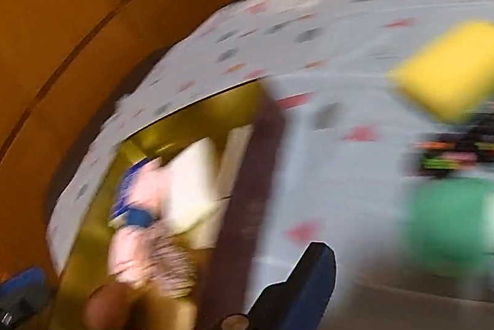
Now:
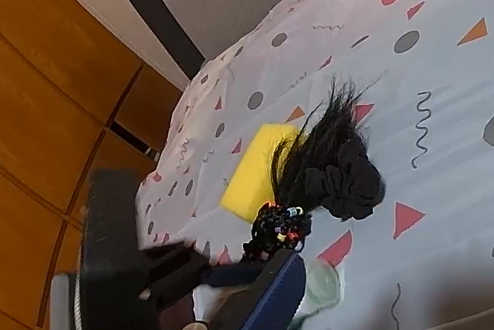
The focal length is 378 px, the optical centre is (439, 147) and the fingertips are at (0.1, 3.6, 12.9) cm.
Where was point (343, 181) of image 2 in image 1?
out of view
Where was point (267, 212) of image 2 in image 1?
out of view
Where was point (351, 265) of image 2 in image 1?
out of view
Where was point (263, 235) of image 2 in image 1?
[475, 135]
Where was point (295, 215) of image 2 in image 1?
out of view
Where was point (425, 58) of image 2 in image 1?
out of view
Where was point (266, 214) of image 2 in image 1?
out of view
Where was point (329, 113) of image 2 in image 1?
out of view
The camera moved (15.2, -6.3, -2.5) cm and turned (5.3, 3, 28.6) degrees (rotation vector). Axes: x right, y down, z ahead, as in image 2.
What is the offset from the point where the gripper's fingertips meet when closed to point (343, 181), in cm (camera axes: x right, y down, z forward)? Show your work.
In image 1: out of view, so can't triangulate
Depth ≈ 25.5 cm
Right of the camera = (x - centre x) × depth / focal length = (343 - 439) × 25.5 / 378 = -6.5 cm
Down from the camera = (y - centre y) × depth / focal length = (181 - 147) × 25.5 / 378 = 2.3 cm
From the fingertips = (right, down, depth) - fingertips = (-6.5, 2.3, 25.5) - (0.1, 3.6, 12.9) = (-6.6, -1.3, 12.6) cm
Between the fingers? no
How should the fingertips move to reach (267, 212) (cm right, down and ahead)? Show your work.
In image 1: out of view, so can't triangulate
Depth ≈ 27.4 cm
Right of the camera ≈ -13.6 cm
Down from the camera ≈ 5.1 cm
From the fingertips = (right, down, depth) - fingertips = (-13.6, 5.1, 27.4) - (0.1, 3.6, 12.9) = (-13.7, 1.5, 14.5) cm
Between the fingers? no
